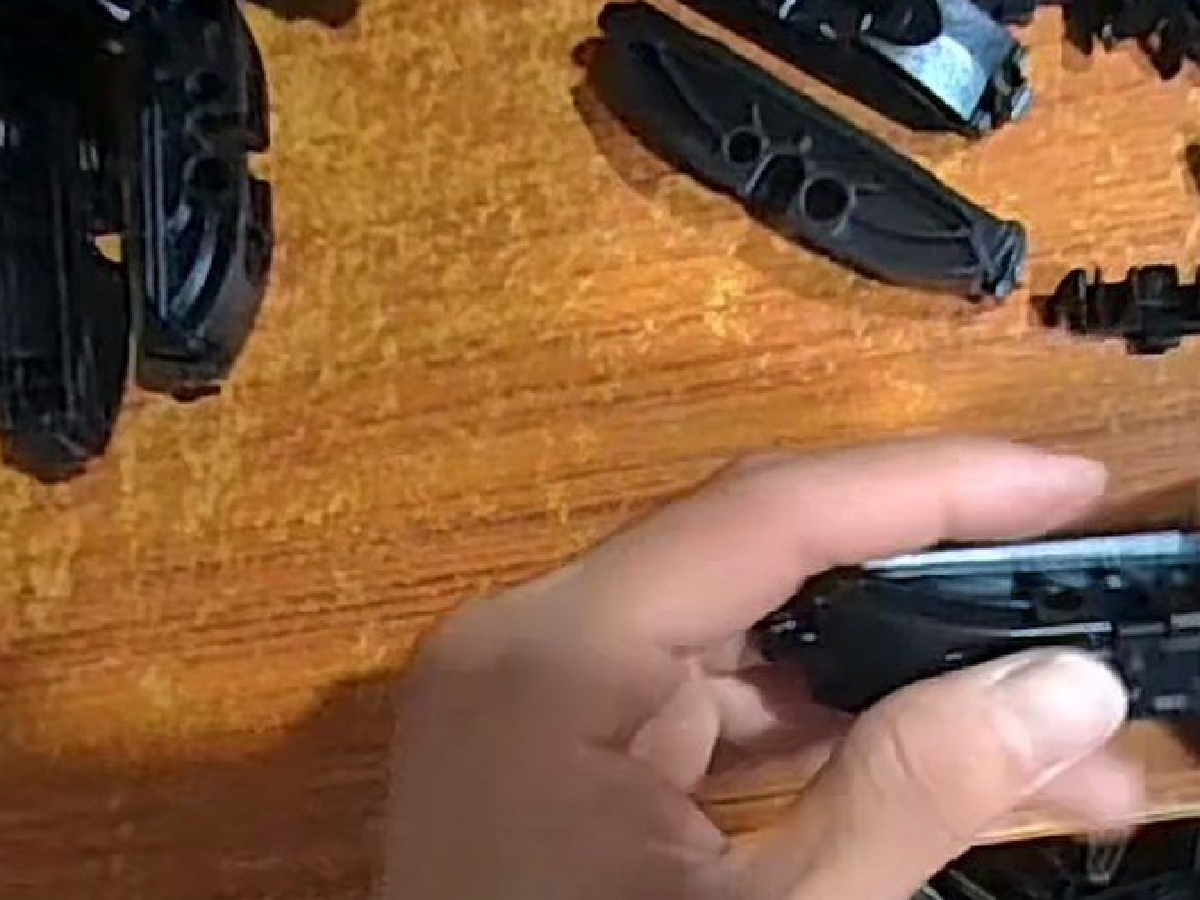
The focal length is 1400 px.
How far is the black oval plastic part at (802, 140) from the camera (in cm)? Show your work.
Edge pixels: (594, 44), (1010, 295)
Physical size ≈ 8.1 cm
Size in the image = √((1010 - 594)² + (295 - 44)²) = 486 px
Depth = focal length × physical size / size in the image = 1400 × 8.1 / 486 = 23.3 cm
